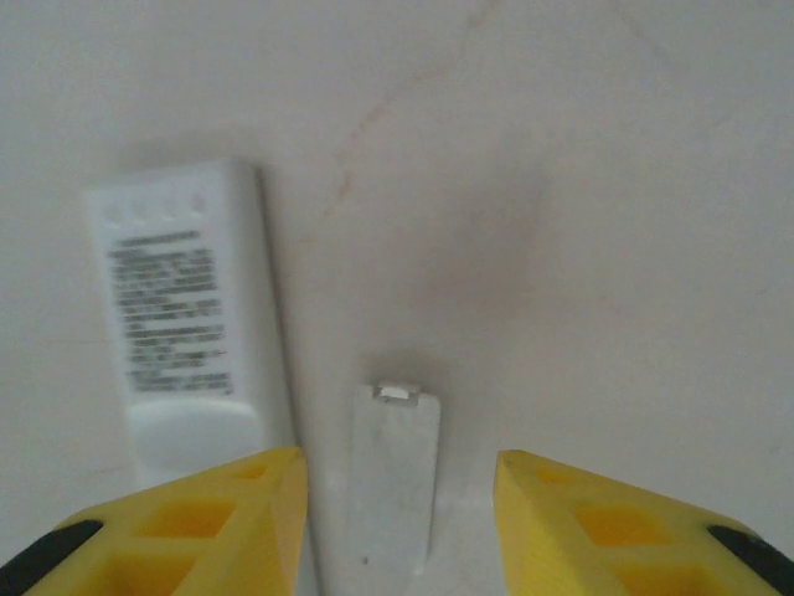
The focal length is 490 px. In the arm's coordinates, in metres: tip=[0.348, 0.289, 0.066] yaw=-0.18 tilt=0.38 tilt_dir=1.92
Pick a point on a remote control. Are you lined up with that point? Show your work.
Remote control: pixel (174, 325)
Going straight down, the gripper lands at: (429, 404)
Error right in the image ~ -0.068 m
Error up in the image ~ 0.020 m
Image right, in the arm's axes = (cos(yaw), sin(yaw)) = (cos(-0.18), sin(-0.18)) = (0.984, -0.179)
Image up, in the arm's axes = (-sin(yaw), cos(yaw)) = (0.179, 0.984)
Move = error right * image right + error up * image up = -0.068 * (0.984, -0.179) + 0.020 * (0.179, 0.984) = (-0.063, 0.032) m
Target = tip + move = (0.348, 0.289) + (-0.063, 0.032) = (0.285, 0.321) m
Length of the move = sqrt((-0.063)**2 + 0.032**2) = 0.071 m
Lined up (within 0.02 m)? 0.071 >= 0.02, so no
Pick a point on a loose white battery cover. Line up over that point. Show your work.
Loose white battery cover: pixel (395, 474)
Going straight down, the gripper lands at: (429, 404)
Error right in the image ~ -0.010 m
Error up in the image ~ -0.023 m
Image right, in the arm's axes = (cos(yaw), sin(yaw)) = (cos(-0.18), sin(-0.18)) = (0.984, -0.179)
Image up, in the arm's axes = (-sin(yaw), cos(yaw)) = (0.179, 0.984)
Move = error right * image right + error up * image up = -0.010 * (0.984, -0.179) + (-0.023) * (0.179, 0.984) = (-0.014, -0.021) m
Target = tip + move = (0.348, 0.289) + (-0.014, -0.021) = (0.334, 0.268) m
Length of the move = sqrt((-0.014)**2 + (-0.021)**2) = 0.025 m
Lined up before the move (within 0.02 m)? 0.025 >= 0.02, so no
